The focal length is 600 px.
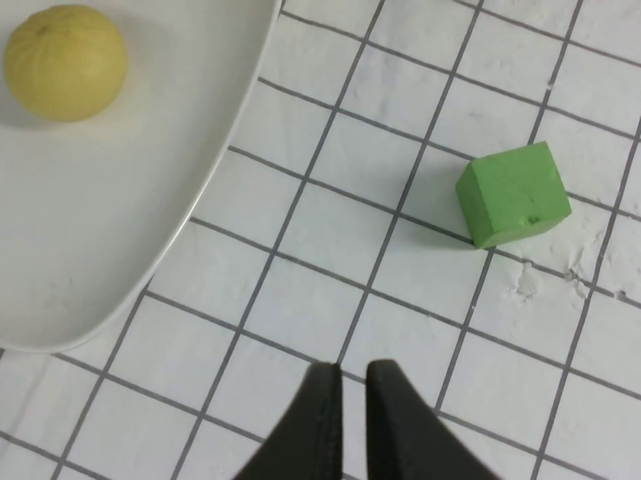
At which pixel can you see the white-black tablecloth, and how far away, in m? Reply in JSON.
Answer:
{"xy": [320, 233], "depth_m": 0.295}

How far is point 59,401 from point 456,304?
188 millimetres

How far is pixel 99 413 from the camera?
276mm

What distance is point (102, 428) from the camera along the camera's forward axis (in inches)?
10.81

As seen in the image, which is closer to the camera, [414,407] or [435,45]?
[414,407]

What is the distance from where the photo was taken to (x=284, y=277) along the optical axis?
11.40 inches

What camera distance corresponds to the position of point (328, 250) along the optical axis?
29.3 cm

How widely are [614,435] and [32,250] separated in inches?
11.03

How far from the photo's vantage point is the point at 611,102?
31.1 cm

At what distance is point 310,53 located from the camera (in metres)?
0.321

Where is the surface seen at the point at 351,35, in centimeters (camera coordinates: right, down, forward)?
(1.6, -10.9, 32.3)

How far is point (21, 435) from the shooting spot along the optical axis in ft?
0.901

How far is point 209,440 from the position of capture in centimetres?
27.2

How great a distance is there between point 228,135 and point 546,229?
0.155m

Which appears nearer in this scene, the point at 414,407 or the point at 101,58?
the point at 414,407

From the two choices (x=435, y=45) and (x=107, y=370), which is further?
(x=435, y=45)

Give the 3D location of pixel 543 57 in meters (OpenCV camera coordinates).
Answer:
(0.117, -0.096, 0.319)

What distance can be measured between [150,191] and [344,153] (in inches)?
3.83

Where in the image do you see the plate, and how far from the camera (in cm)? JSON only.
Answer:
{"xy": [20, 253], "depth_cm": 28.6}
